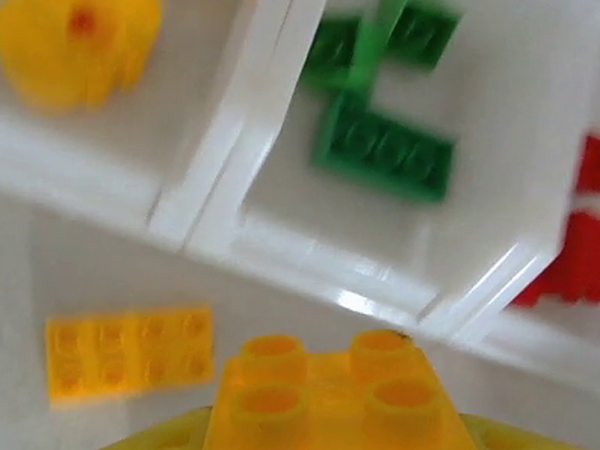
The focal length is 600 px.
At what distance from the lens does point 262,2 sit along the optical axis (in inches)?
7.91

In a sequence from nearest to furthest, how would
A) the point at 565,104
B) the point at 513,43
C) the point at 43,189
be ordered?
the point at 43,189
the point at 565,104
the point at 513,43

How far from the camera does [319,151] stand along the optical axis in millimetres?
266

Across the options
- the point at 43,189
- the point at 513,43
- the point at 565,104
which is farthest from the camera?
the point at 513,43

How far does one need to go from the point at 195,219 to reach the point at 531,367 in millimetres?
173

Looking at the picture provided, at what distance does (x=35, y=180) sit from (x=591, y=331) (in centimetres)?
28.1

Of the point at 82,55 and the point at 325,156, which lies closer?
the point at 82,55

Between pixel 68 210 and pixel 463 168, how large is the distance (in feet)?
0.582

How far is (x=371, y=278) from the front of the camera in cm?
24.1

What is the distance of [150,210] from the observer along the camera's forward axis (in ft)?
0.726

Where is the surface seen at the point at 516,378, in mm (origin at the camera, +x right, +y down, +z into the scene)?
(116, 82, 312)

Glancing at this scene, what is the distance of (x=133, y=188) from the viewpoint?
0.216 metres

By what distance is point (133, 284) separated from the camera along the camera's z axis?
0.253m

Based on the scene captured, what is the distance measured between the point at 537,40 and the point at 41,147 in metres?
0.210

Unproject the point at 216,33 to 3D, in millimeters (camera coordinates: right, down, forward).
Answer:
(-38, -88, 274)

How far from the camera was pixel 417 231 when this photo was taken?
0.962 ft

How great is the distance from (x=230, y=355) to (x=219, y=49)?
0.139 meters

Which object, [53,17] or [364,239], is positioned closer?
[53,17]

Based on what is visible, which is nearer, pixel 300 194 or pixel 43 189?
pixel 43 189

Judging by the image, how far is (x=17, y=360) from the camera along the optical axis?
236 millimetres

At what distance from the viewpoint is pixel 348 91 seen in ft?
0.878

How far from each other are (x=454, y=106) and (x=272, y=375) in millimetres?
254

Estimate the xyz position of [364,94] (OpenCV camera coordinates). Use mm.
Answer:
(31, -61, 275)
